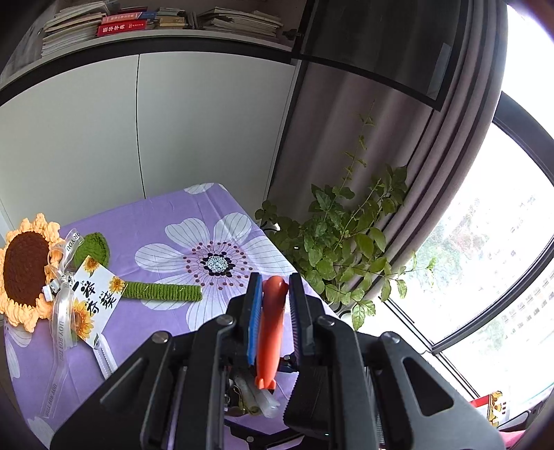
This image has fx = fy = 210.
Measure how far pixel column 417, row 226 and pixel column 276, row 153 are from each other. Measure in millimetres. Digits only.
607

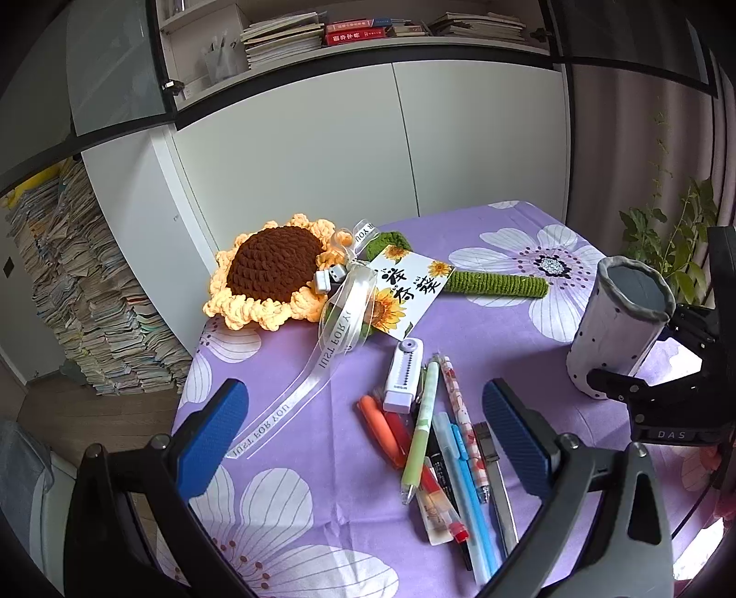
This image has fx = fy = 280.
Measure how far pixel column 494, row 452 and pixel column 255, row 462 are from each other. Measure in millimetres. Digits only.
186

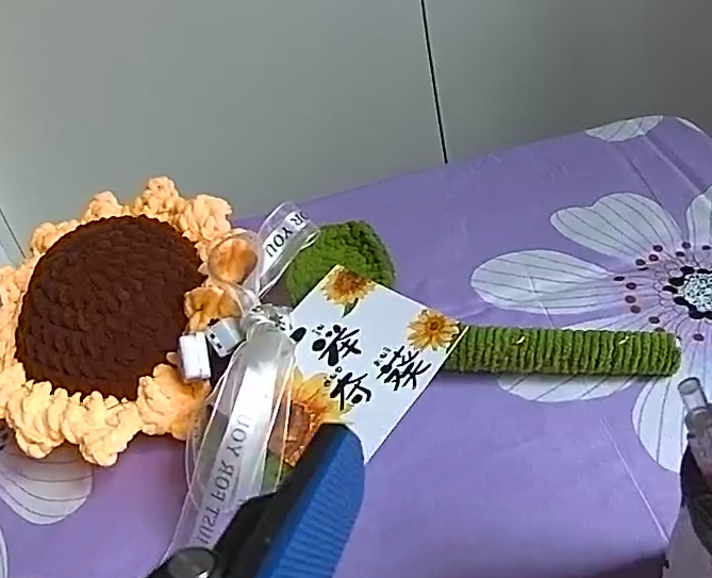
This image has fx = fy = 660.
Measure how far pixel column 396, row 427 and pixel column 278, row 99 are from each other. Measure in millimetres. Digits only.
440

